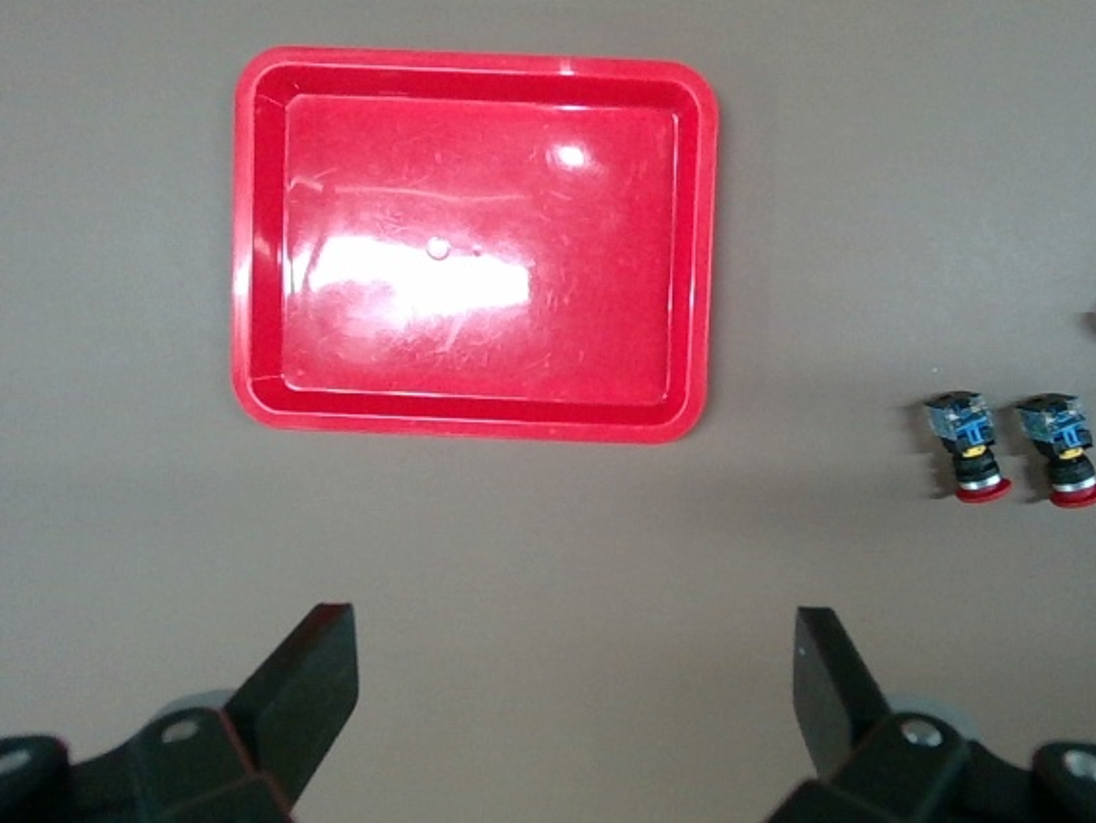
If you faced the camera, which of your ears, left or right, would be nearer to the red buttons near x=962, y=448?
1) right
2) left
2) left
Which side of the frame should the arm head for if it wants to touch the red buttons near x=962, y=448: right or left?
1) right
2) left
1) right
